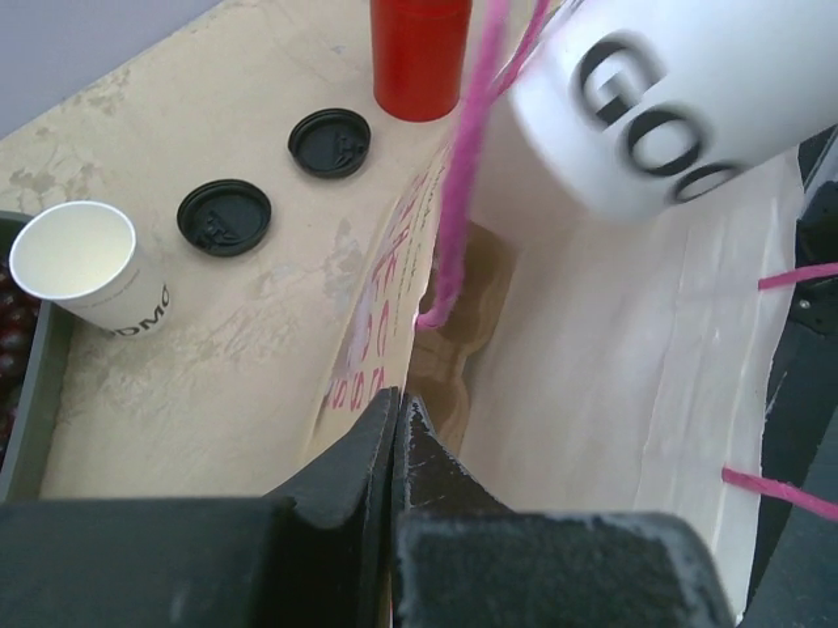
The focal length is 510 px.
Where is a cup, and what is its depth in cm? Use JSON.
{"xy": [76, 258], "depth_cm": 38.6}
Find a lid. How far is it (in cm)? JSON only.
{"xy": [225, 216], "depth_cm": 52.6}
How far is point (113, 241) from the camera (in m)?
0.39
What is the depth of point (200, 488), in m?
0.42
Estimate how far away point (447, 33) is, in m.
0.51
